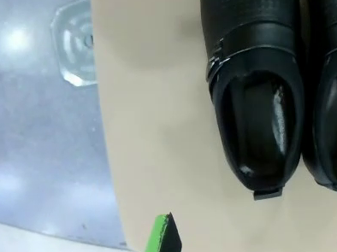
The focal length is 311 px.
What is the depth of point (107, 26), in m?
0.311
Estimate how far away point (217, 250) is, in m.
0.389
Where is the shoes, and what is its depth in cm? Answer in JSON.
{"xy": [252, 48], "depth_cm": 21.1}
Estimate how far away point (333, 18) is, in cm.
21.5
